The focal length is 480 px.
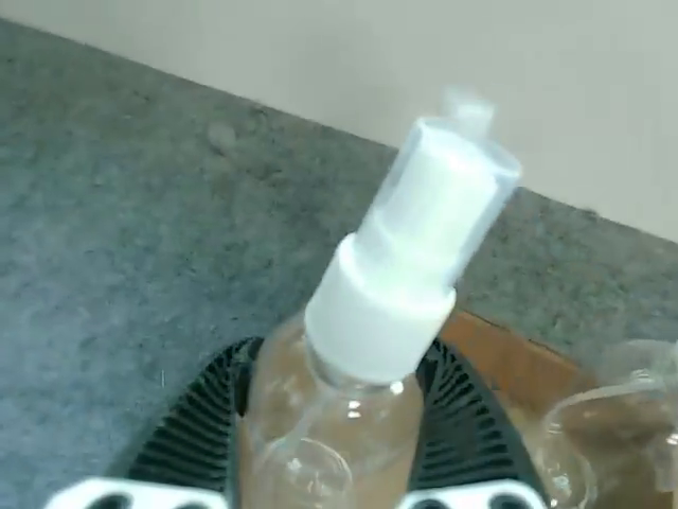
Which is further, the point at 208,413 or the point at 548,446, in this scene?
the point at 548,446

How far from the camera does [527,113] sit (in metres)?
0.289

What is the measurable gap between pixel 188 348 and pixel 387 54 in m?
0.209

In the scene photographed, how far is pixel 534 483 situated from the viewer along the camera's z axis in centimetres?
8.2

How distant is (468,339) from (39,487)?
18.6 centimetres

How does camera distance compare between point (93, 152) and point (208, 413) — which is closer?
point (208, 413)

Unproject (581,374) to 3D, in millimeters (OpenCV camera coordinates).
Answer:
(93, 48, 193)

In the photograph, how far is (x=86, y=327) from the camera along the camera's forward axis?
0.232 meters

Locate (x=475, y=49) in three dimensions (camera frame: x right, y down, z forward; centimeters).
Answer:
(7.2, -11.9, 27.7)

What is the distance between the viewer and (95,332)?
23.1 cm

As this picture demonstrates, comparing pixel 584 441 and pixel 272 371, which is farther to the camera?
pixel 584 441

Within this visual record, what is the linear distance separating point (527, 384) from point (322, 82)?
0.230 meters

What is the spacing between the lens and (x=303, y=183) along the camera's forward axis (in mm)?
305

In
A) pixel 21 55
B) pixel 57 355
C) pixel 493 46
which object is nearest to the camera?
pixel 57 355

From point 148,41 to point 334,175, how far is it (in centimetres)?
18.3

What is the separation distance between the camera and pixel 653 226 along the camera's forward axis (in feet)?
0.989

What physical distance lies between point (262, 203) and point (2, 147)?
6.71 inches

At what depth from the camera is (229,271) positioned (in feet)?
0.848

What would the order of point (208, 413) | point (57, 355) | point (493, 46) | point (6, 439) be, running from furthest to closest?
1. point (493, 46)
2. point (57, 355)
3. point (6, 439)
4. point (208, 413)

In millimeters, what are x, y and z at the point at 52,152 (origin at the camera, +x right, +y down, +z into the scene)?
(-189, -65, 304)

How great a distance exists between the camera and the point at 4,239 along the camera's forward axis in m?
0.260

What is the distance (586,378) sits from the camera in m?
0.192

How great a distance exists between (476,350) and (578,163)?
153 mm
